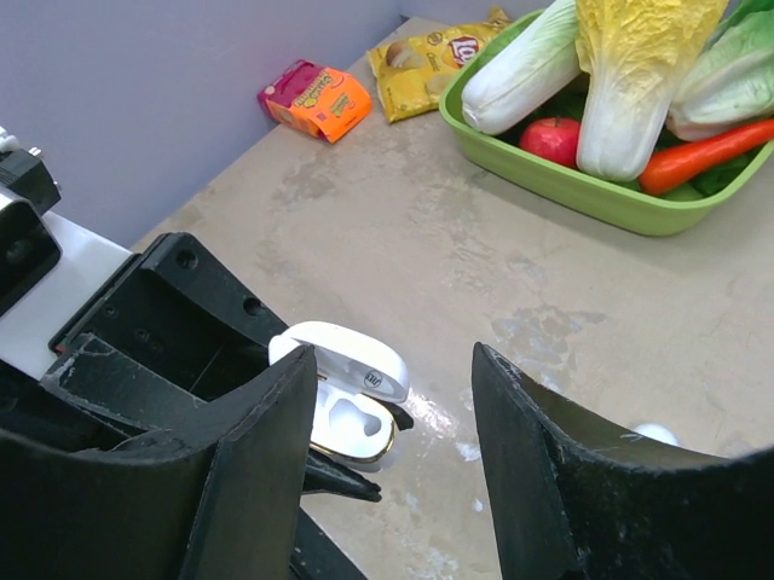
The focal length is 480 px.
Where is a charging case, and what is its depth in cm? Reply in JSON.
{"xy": [360, 371], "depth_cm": 16.8}
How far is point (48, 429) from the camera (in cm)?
17.4
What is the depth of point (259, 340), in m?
0.194
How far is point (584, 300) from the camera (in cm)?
50.3
